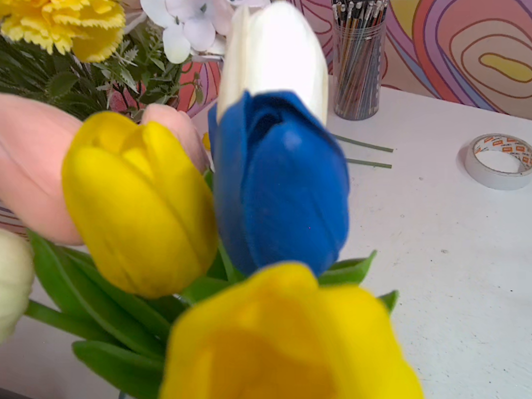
Seen by the camera, which item is not farther left, the tape roll or the blue tulip located at 279,158?
(A) the blue tulip (B) the tape roll
(B) the tape roll

To guard the yellow tulip located at 139,201 against a sideways collision with the tape roll, on which side of the yellow tulip located at 139,201 should a bumper go, left or right?
(A) right (B) left
(A) right

If the image were rotated 90 degrees clockwise, would the blue tulip located at 279,158 be below or above the yellow tulip located at 139,201?
(A) below (B) above
(A) below

If a ripple spread out evenly in all directions from the camera, which object would it pass second, the yellow tulip located at 139,201 or the tape roll?
(A) the yellow tulip (B) the tape roll
(B) the tape roll

